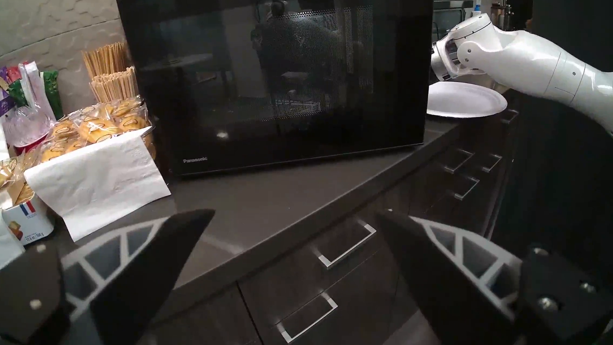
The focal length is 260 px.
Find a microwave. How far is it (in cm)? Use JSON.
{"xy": [295, 58], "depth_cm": 36.1}
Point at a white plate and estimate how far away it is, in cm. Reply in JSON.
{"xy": [451, 99], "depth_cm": 62.3}
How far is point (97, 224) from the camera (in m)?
0.35
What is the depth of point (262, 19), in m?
0.33
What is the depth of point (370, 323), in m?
0.64
